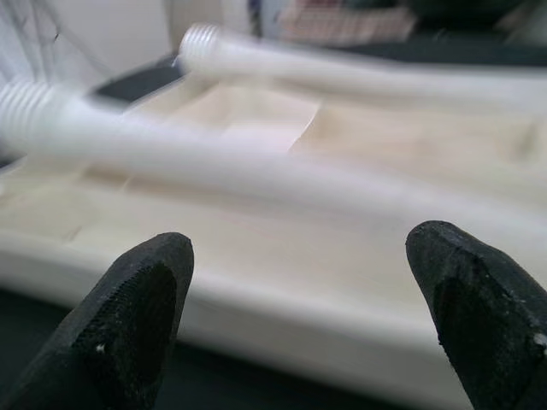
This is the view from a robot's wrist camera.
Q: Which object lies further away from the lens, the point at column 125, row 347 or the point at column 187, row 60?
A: point at column 187, row 60
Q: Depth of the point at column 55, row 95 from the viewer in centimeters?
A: 19.1
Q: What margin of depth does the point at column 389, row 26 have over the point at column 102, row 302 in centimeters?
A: 81.5
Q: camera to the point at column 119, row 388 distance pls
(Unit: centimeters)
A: 6.1
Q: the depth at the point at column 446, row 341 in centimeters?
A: 8.2
